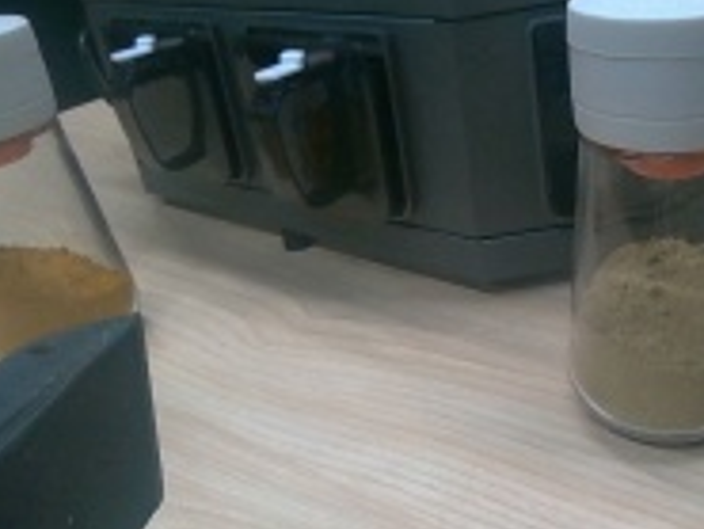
**Question:** Which has the larger distance to the camera, the spot at (648, 131) or the spot at (405, 511)?
**Answer:** The spot at (405, 511)

**Question:** please estimate depth for the spot at (466, 412)
A rough figure will do.
**Answer:** 313 mm

**Question:** how far between the spot at (595, 154) and the spot at (481, 367)
A rough figure will do.
**Answer:** 122 mm

